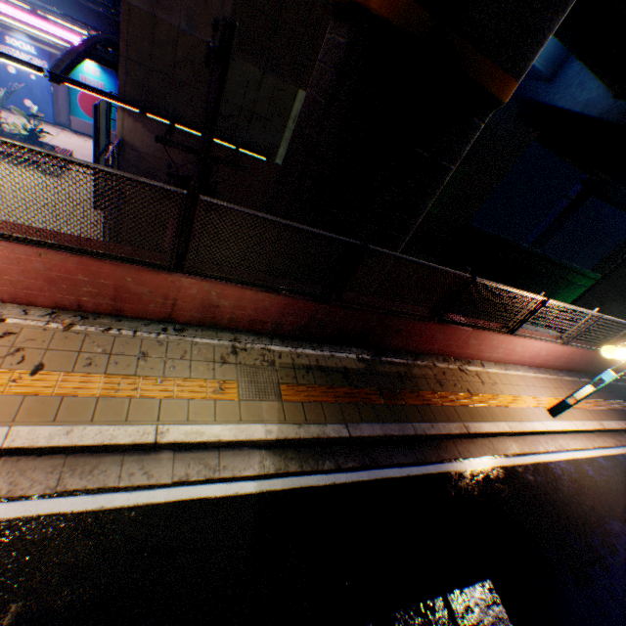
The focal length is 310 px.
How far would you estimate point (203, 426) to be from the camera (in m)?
4.07

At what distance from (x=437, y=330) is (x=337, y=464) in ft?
12.4

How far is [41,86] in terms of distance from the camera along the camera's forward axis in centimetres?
1941

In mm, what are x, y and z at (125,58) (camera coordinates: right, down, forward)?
(-6517, -8866, 10891)

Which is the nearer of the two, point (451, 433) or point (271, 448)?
point (271, 448)

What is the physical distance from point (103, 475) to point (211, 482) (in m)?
1.17

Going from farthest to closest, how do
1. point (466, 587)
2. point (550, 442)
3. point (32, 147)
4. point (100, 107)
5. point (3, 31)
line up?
1. point (3, 31)
2. point (100, 107)
3. point (550, 442)
4. point (466, 587)
5. point (32, 147)

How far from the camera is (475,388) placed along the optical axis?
7.36 metres

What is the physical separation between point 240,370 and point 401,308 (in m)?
3.24

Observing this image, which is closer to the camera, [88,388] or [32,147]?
[32,147]

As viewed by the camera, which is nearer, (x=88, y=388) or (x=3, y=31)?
(x=88, y=388)

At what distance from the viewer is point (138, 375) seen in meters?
4.23

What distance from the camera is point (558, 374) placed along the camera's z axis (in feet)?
32.3

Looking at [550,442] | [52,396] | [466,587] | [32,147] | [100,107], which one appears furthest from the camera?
[100,107]

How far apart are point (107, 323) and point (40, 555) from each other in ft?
9.03

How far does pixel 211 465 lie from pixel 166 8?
14.0 meters

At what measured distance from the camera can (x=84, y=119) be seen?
826 inches

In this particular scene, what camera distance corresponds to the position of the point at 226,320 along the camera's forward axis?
17.3 feet

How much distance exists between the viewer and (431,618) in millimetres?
3725

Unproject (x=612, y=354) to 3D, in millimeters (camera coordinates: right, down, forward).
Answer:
(6473, 898, 6758)

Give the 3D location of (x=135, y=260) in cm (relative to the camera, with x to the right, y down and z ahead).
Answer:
(-236, -70, 416)

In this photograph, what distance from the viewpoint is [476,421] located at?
255 inches

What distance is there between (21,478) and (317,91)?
656 cm
